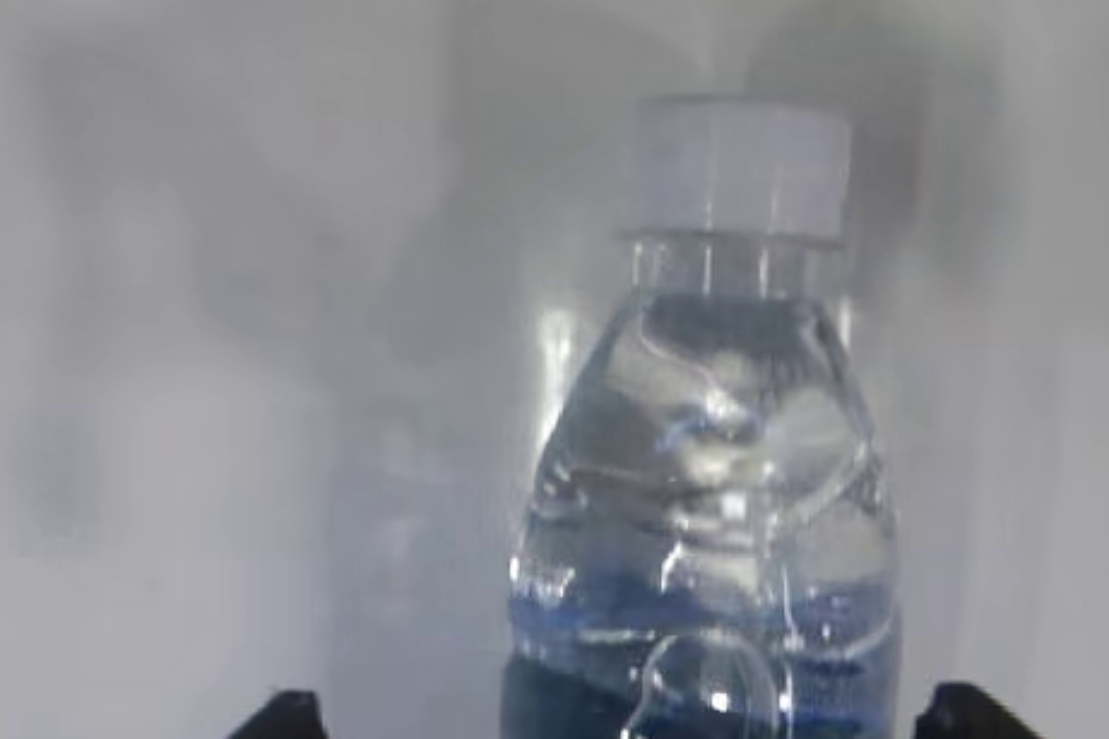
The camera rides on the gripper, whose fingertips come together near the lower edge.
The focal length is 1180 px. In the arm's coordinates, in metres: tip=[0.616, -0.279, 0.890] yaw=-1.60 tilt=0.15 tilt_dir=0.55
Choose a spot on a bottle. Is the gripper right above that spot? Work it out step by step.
Bottle: at (701, 694)
Spot straight below the gripper: (636, 561)
Gap right in the image ≈ 0.009 m
Gap up in the image ≈ -0.017 m
Image right, in the arm's axes = (cos(yaw), sin(yaw)) = (cos(-1.60), sin(-1.60)) = (-0.029, -1.000)
Image up, in the arm's axes = (-sin(yaw), cos(yaw)) = (1.000, -0.029)
Move = gap right · image right + gap up · image up = 0.009 · (-0.029, -1.000) + (-0.017) · (1.000, -0.029) = (-0.017, -0.009) m
Target = tip + move = (0.616, -0.279) + (-0.017, -0.009) = (0.599, -0.288) m
Distance to move = √((-0.017)² + (-0.009)²) = 0.019 m
Lined up (within 0.02 m)? 0.019 < 0.02, so yes
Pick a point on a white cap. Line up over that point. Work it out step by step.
White cap: at (722, 164)
Spot straight below the gripper: (636, 561)
Gap right in the image ≈ 0.010 m
Gap up in the image ≈ 0.053 m
Image right, in the arm's axes = (cos(yaw), sin(yaw)) = (cos(-1.60), sin(-1.60)) = (-0.029, -1.000)
Image up, in the arm's axes = (-sin(yaw), cos(yaw)) = (1.000, -0.029)
Move = gap right · image right + gap up · image up = 0.010 · (-0.029, -1.000) + 0.053 · (1.000, -0.029) = (0.053, -0.012) m
Target = tip + move = (0.616, -0.279) + (0.053, -0.012) = (0.669, -0.291) m
Distance to move = √(0.053² + (-0.012)²) = 0.054 m
Lined up before moving (within 0.02 m)? 0.054 ≥ 0.02, so no
